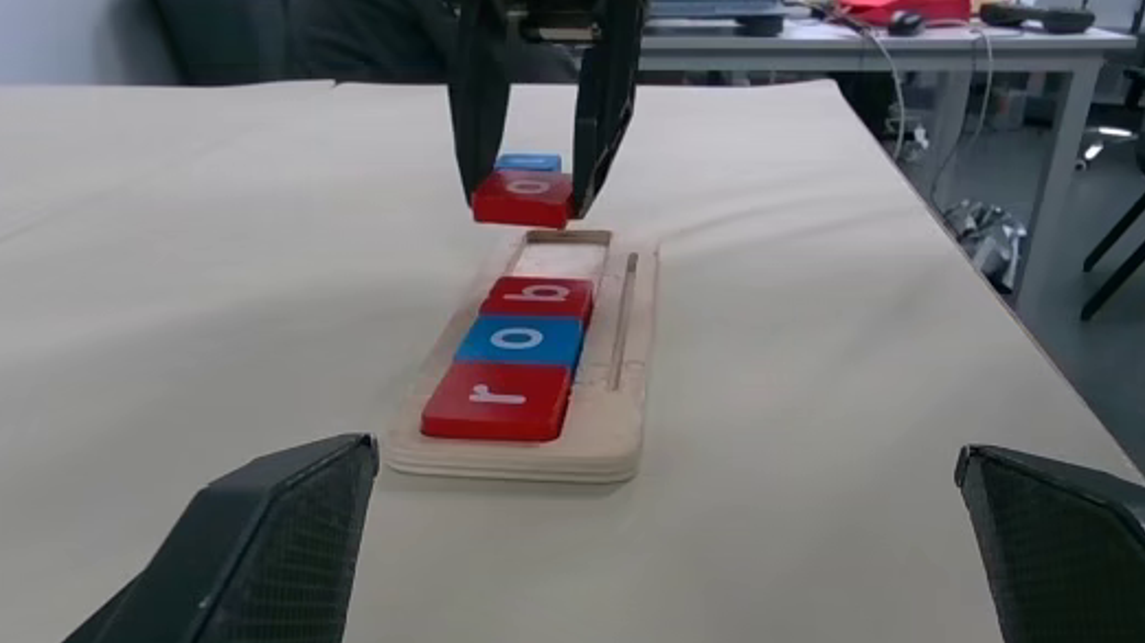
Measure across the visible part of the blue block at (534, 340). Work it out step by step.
Real span ≈ 3.3 cm
Opposite edges: (465, 336), (581, 343)
Span in pixels = √((581 - 465)² + (343 - 336)²) = 116 px
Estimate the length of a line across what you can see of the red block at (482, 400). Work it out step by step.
Real span ≈ 3.3 cm
Opposite edges: (431, 399), (567, 404)
Span in pixels = √((567 - 431)² + (404 - 399)²) = 136 px
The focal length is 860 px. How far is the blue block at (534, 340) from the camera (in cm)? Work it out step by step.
Depth = focal length · real span / span in pixels = 860 · 3.3 / 116 = 24.5 cm
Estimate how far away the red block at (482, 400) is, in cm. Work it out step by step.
Depth = focal length · real span / span in pixels = 860 · 3.3 / 136 = 20.9 cm
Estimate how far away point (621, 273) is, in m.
0.290
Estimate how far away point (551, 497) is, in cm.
19.4
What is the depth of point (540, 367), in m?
0.224
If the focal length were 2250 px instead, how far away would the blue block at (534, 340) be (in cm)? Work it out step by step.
Depth = focal length · real span / span in pixels = 2250 · 3.3 / 116 = 64.0 cm
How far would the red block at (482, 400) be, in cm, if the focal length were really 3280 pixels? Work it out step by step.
Depth = focal length · real span / span in pixels = 3280 · 3.3 / 136 = 79.6 cm
